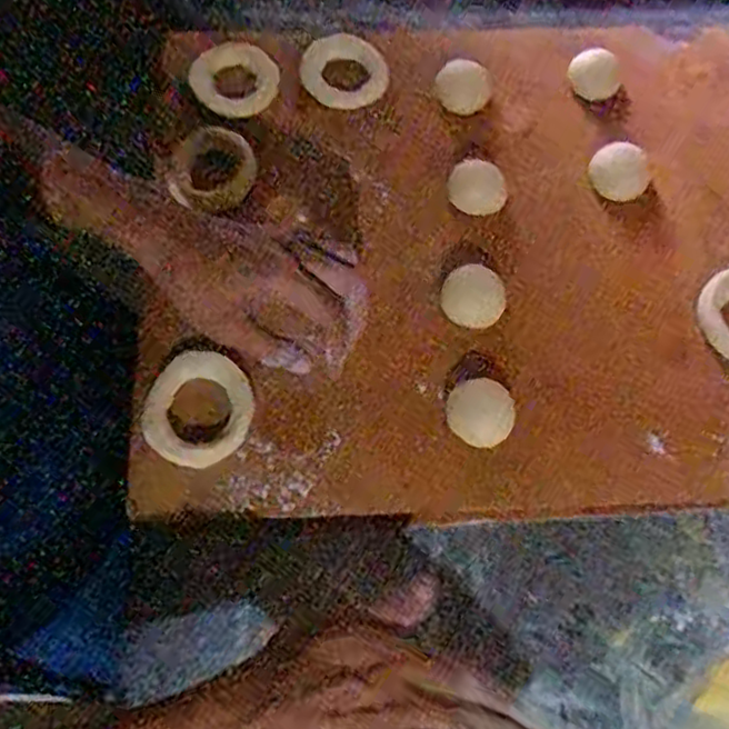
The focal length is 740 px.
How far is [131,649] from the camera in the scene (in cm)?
46.2

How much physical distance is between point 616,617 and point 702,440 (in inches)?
5.65

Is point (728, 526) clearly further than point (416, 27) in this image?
No

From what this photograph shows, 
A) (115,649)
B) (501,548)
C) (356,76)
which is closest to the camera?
(115,649)

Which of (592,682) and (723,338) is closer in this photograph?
(592,682)

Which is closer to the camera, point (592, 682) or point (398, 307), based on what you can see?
point (592, 682)

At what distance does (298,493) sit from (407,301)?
17.1 cm

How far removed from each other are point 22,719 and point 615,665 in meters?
0.36

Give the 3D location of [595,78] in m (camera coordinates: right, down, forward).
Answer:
(0.205, -0.255, 0.656)

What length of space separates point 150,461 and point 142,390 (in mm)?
51

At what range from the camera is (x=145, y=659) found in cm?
46.1

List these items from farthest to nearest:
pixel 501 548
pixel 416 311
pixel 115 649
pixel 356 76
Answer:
pixel 356 76 > pixel 416 311 > pixel 501 548 > pixel 115 649

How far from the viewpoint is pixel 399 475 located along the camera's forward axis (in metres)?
0.52

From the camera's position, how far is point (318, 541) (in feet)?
1.65

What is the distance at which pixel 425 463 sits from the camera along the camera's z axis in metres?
0.53

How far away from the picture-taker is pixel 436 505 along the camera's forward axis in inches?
20.41

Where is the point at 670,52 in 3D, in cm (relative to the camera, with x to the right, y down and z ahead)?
(28.8, -29.3, 69.2)

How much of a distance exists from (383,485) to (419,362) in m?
0.10

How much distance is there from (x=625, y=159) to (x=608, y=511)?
0.29m

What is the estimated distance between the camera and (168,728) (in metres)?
0.45

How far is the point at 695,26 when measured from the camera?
68.2 cm

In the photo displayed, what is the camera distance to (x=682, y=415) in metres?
0.54

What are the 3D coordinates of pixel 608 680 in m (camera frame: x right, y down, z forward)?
(0.159, 0.206, 0.480)
